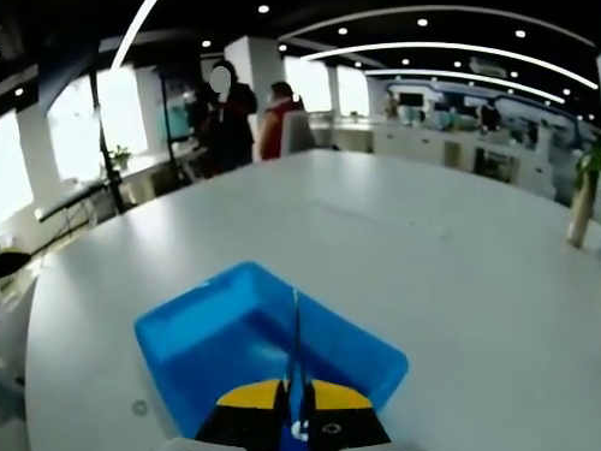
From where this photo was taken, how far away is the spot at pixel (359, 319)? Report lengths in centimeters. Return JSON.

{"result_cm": 22.9}

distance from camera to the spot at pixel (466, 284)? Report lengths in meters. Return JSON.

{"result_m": 0.256}

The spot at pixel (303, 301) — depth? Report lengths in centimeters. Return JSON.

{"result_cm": 18.6}

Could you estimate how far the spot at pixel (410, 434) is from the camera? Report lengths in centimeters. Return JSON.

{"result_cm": 11.8}

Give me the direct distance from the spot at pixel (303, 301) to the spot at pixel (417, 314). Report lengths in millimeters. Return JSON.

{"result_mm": 127}

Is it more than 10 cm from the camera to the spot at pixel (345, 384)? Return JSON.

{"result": true}

